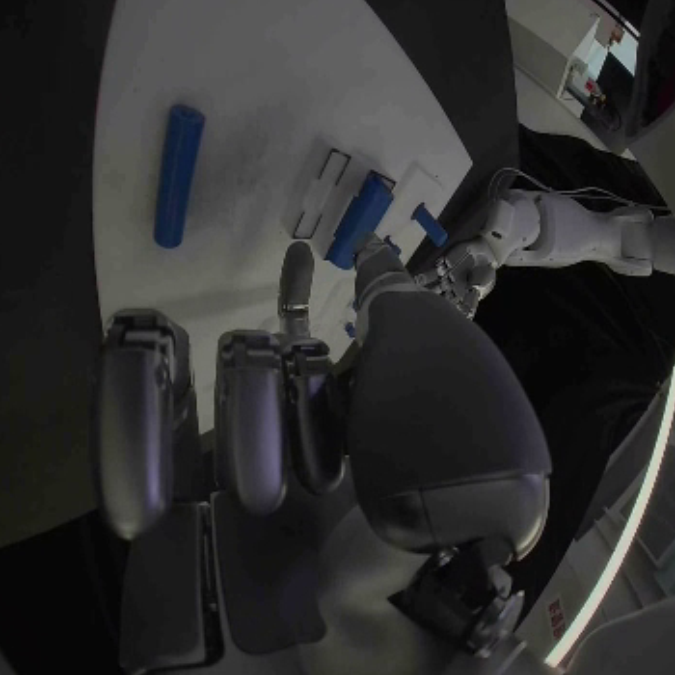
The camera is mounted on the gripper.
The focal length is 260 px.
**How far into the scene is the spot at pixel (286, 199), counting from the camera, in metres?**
Roughly 0.154 metres.

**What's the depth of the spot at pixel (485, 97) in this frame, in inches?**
8.2 inches, roughly.

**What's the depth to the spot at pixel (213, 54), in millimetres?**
About 70 millimetres from the camera.

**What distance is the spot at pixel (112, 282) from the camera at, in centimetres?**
Close to 10.6 centimetres.

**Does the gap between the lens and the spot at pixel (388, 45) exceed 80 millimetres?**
yes

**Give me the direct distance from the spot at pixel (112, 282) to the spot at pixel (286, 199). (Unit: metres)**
Somewhere around 0.110 metres.

